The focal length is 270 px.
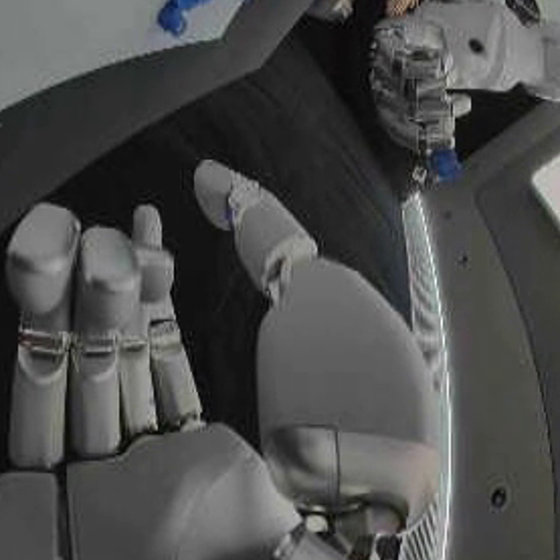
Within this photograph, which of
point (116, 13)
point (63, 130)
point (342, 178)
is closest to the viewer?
point (116, 13)

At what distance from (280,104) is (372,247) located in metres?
1.04

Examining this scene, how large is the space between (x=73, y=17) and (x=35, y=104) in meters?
0.06

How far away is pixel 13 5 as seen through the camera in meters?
0.05

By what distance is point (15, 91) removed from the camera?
88 millimetres

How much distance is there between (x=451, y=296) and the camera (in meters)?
1.93

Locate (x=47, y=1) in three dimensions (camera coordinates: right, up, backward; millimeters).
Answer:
(-105, 113, -71)

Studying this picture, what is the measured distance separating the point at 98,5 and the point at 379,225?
237.3 centimetres

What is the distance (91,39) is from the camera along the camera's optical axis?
0.396 feet

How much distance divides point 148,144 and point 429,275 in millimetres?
2350

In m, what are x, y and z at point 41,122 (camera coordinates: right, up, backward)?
(-0.171, 0.097, -0.134)

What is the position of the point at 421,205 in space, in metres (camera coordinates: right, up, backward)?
(1.689, 0.669, -3.022)

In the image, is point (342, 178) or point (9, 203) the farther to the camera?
point (342, 178)

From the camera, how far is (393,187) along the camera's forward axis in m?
3.20

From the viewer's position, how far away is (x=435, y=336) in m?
1.84

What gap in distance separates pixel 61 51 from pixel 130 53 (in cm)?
8.1

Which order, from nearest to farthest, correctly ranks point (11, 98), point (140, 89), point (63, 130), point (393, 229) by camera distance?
point (11, 98), point (63, 130), point (140, 89), point (393, 229)

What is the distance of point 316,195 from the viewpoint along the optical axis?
1521 millimetres

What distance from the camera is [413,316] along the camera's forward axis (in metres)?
2.16

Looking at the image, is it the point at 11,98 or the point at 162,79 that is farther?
the point at 162,79

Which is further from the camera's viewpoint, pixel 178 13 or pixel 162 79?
pixel 162 79

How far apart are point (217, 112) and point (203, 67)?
76.5 centimetres

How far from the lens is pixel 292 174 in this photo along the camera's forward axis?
1.38 meters
